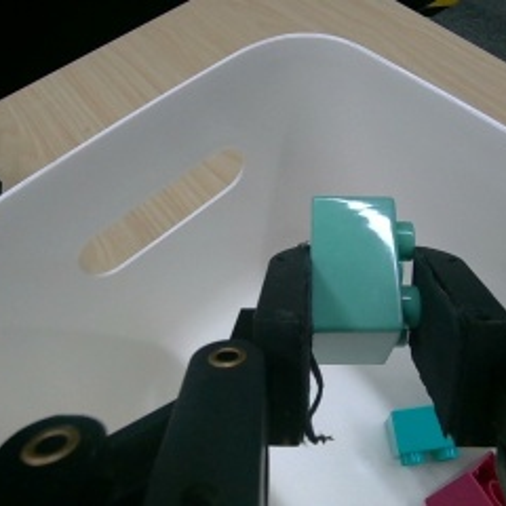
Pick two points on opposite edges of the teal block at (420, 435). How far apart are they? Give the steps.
Actual size: about 2.5 cm
Edge pixels: (416, 406), (424, 461)
Size in pixels = sqrt((424 - 416)^2 + (461 - 406)^2) = 56 px
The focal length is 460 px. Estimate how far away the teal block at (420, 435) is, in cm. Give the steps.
Distance from the camera = focal length * actual size / size in pixels = 460 * 2.5 / 56 = 20.5 cm
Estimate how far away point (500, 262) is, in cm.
19.1
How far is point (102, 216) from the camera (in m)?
0.176
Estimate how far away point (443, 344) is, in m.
0.082
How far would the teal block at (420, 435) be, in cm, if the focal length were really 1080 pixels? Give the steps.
Distance from the camera = focal length * actual size / size in pixels = 1080 * 2.5 / 56 = 48.2 cm
